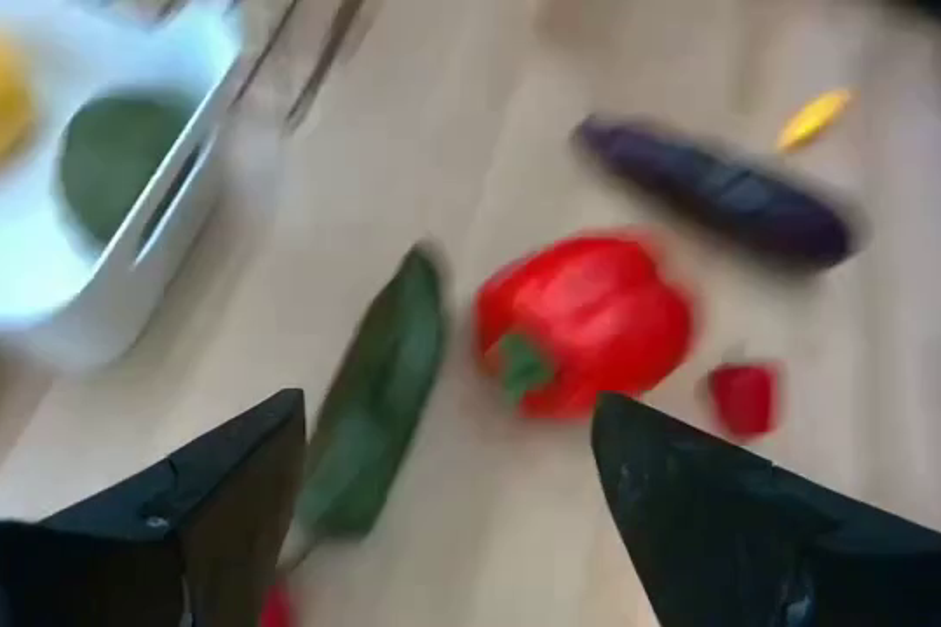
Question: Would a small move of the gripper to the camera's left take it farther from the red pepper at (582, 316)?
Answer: yes

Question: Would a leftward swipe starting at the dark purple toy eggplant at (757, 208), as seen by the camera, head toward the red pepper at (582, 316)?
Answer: yes

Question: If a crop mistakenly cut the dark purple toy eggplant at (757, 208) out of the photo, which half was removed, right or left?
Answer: right

